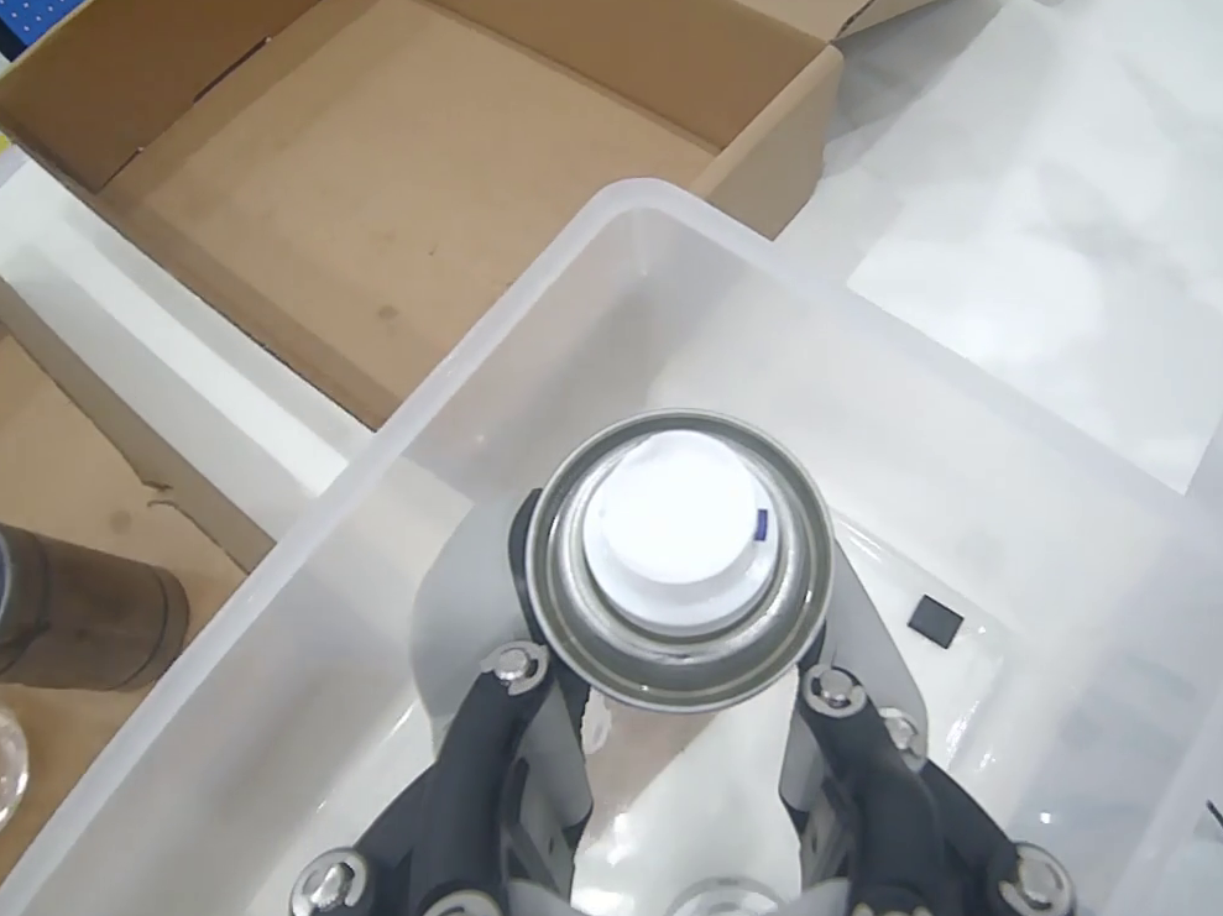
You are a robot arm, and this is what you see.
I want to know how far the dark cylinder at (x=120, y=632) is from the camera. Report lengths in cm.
Around 19.9 cm
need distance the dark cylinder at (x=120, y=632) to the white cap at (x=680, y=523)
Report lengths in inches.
Around 9.0 in
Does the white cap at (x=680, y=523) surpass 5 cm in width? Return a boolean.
False
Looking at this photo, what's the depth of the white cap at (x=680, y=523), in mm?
Around 86 mm
